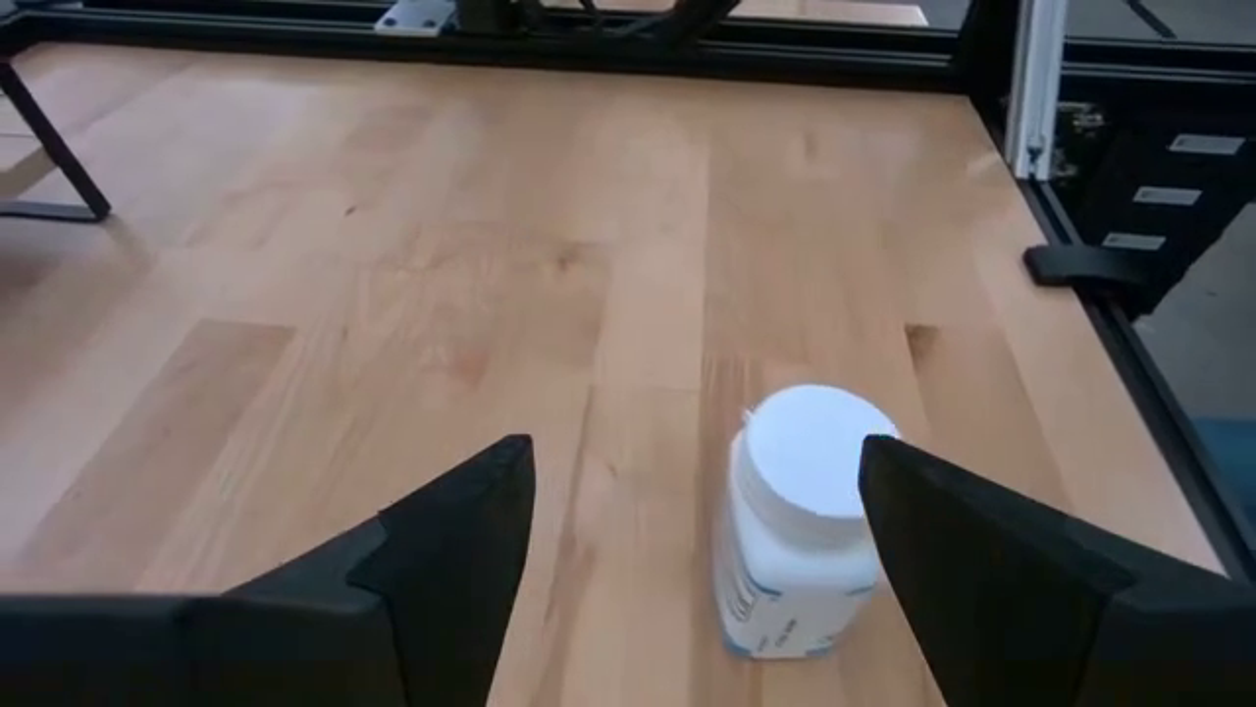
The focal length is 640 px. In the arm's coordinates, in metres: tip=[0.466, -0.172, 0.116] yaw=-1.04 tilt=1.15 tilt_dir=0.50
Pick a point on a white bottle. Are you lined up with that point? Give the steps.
White bottle: at (803, 519)
Where the gripper would land if lowered straight down: (646, 696)
Gap right in the picture: about 0.031 m
Gap up in the picture: about 0.013 m
Picture right, in the arm's axes = (cos(yaw), sin(yaw)) = (cos(-1.04), sin(-1.04)) = (0.506, -0.862)
Picture up, in the arm's axes = (-sin(yaw), cos(yaw)) = (0.862, 0.506)
Move = gap right * picture right + gap up * picture up = 0.031 * (0.506, -0.862) + 0.013 * (0.862, 0.506) = (0.027, -0.020) m
Goal = tip + move = (0.466, -0.172) + (0.027, -0.020) = (0.493, -0.192) m
Length of the move = sqrt(0.027^2 + (-0.020)^2) = 0.034 m
Lined up (within 0.02 m)? 0.034 >= 0.02, so no
